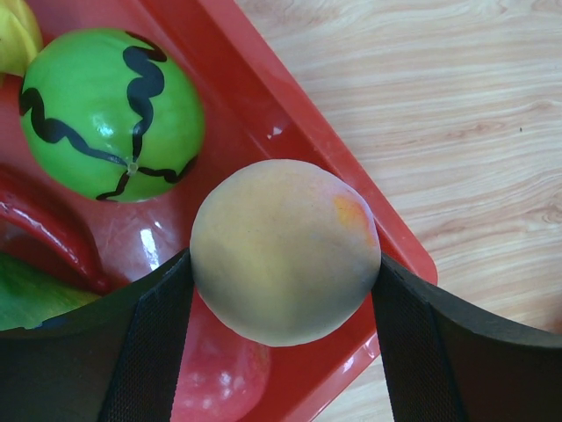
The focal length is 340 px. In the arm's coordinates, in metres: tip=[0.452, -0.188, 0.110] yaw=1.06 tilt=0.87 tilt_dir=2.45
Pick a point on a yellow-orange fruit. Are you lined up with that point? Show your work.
Yellow-orange fruit: pixel (285, 253)
Where the gripper would land if lowered straight down: (284, 260)
Error right in the image ≈ -0.007 m
Error up in the image ≈ 0.008 m
Image right, in the arm's axes = (cos(yaw), sin(yaw)) = (cos(1.06), sin(1.06)) = (0.489, 0.872)
Image up, in the arm's axes = (-sin(yaw), cos(yaw)) = (-0.872, 0.489)
Move = error right × image right + error up × image up = -0.007 × (0.489, 0.872) + 0.008 × (-0.872, 0.489) = (-0.010, -0.002) m
Target = tip + move = (0.452, -0.188) + (-0.010, -0.002) = (0.442, -0.190) m
Length of the move = √((-0.010)² + (-0.002)²) = 0.010 m
Lined up (within 0.02 m)? 0.010 < 0.02, so yes
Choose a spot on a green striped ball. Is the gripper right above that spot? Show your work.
Green striped ball: pixel (110, 114)
Where the gripper would land if lowered straight down: (284, 260)
Error right in the image ≈ -0.071 m
Error up in the image ≈ 0.060 m
Image right, in the arm's axes = (cos(yaw), sin(yaw)) = (cos(1.06), sin(1.06)) = (0.489, 0.872)
Image up, in the arm's axes = (-sin(yaw), cos(yaw)) = (-0.872, 0.489)
Move = error right × image right + error up × image up = -0.071 × (0.489, 0.872) + 0.060 × (-0.872, 0.489) = (-0.087, -0.033) m
Target = tip + move = (0.452, -0.188) + (-0.087, -0.033) = (0.365, -0.221) m
Length of the move = √((-0.087)² + (-0.033)²) = 0.093 m
Lined up (within 0.02 m)? 0.093 ≥ 0.02, so no
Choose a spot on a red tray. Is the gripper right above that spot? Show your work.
Red tray: pixel (262, 78)
Where the gripper would land if lowered straight down: (284, 260)
Error right in the image ≈ -0.008 m
Error up in the image ≈ 0.082 m
Image right, in the arm's axes = (cos(yaw), sin(yaw)) = (cos(1.06), sin(1.06)) = (0.489, 0.872)
Image up, in the arm's axes = (-sin(yaw), cos(yaw)) = (-0.872, 0.489)
Move = error right × image right + error up × image up = -0.008 × (0.489, 0.872) + 0.082 × (-0.872, 0.489) = (-0.075, 0.033) m
Target = tip + move = (0.452, -0.188) + (-0.075, 0.033) = (0.377, -0.155) m
Length of the move = √((-0.075)² + 0.033²) = 0.082 m
Lined up (within 0.02 m)? 0.082 ≥ 0.02, so no
